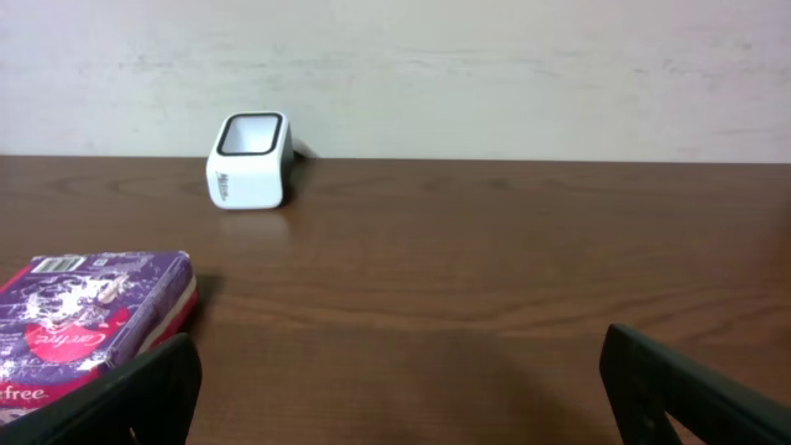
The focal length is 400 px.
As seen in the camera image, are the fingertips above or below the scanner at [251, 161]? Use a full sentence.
The fingertips appear below the scanner at [251, 161] in the camera image.

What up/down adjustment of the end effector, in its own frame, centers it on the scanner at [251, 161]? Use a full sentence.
For the arm to point straight at the scanner at [251, 161], its up/down shift in the end effector's frame is 5.9 cm down.

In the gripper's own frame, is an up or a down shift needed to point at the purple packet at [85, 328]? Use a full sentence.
In gripper coordinates, pointing straight at the purple packet at [85, 328] requires the gripper to move down.

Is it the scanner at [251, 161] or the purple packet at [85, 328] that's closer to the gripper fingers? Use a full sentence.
Between the scanner at [251, 161] and the purple packet at [85, 328], the closer to the fingers is the purple packet.

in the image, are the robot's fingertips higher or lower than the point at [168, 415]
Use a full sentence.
The robot's fingertips are higher in the image.

